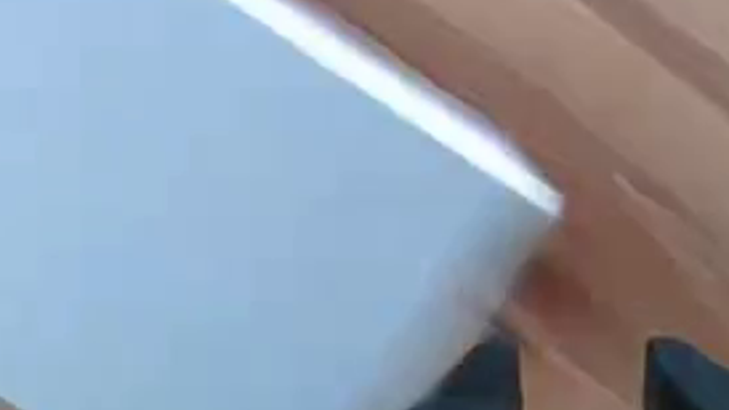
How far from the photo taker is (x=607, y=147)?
0.12 m

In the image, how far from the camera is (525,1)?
0.402ft

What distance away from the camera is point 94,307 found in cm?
11.0

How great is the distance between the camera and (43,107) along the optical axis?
0.352ft

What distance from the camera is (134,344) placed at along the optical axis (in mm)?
110

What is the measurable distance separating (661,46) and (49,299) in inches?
3.43

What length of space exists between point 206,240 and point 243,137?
13mm

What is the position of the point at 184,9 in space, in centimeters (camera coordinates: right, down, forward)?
(-2.0, -2.2, 10.2)

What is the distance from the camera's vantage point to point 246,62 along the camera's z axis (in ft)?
0.33

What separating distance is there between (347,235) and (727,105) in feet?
0.19

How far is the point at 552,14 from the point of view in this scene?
0.399 ft

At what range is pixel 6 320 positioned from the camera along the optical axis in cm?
11.4

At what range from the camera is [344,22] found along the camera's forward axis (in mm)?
130

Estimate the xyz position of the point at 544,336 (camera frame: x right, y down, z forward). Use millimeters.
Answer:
(28, 20, 130)

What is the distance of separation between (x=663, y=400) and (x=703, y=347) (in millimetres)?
40

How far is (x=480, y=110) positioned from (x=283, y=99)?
37 millimetres

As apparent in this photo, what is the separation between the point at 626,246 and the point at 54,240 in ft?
0.25

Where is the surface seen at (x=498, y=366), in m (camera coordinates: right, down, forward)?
(0.015, 0.017, 0.092)
